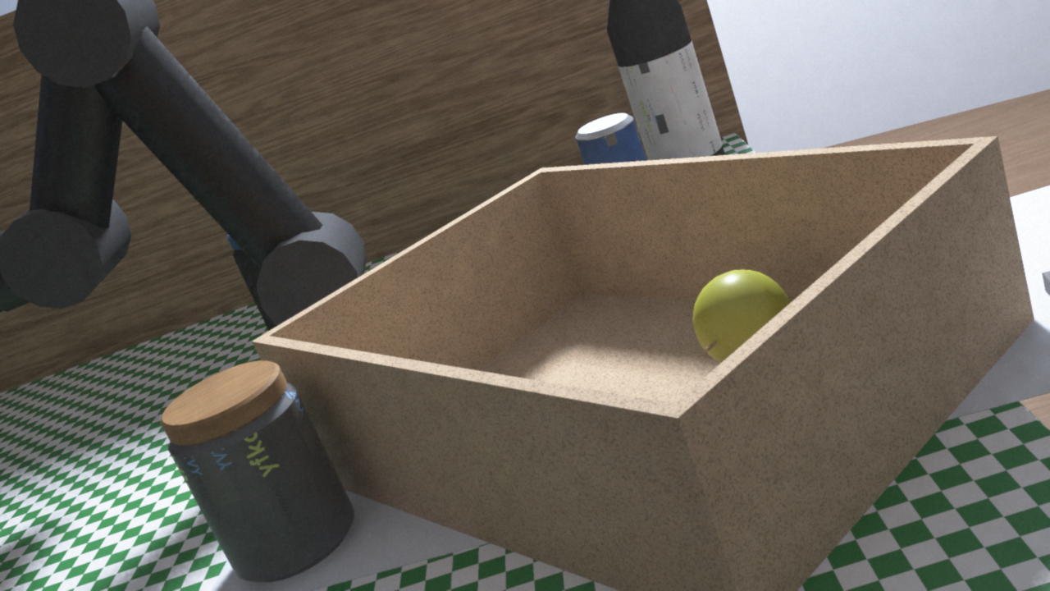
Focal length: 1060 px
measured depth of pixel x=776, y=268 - 76.1 cm
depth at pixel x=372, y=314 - 79.7 cm
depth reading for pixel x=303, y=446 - 66.5 cm
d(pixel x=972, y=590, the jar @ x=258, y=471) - 40.2 cm
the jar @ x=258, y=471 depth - 64.3 cm
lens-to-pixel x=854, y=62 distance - 294.3 cm
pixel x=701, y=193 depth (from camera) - 77.7 cm
